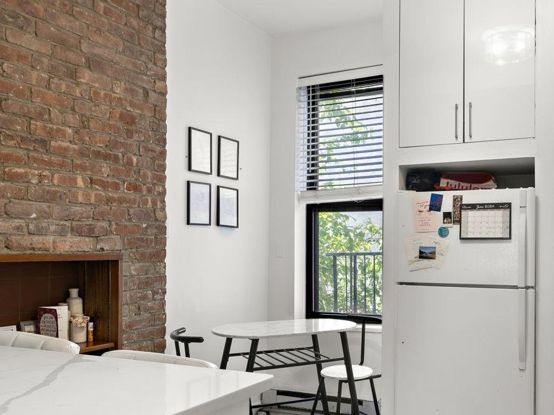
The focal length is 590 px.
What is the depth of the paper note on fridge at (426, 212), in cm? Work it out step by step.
Edge pixels: (426, 193), (426, 232)
Physical size ≈ 20.7 cm
Apparent size = 232 - 193 = 39 px
Distance = focal length × physical size / apparent size = 590 × 20.7 / 39 = 313.2 cm
